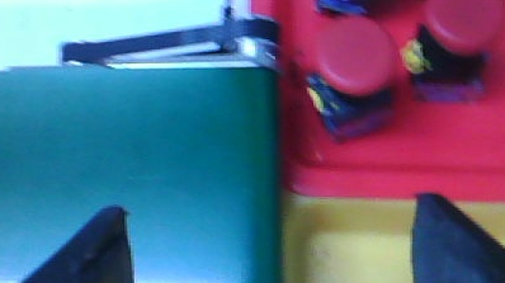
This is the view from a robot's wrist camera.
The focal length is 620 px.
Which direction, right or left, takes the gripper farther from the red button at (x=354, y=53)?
Left
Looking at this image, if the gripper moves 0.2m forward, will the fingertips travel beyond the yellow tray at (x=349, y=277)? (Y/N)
Y
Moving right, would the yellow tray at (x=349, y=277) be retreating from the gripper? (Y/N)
Y
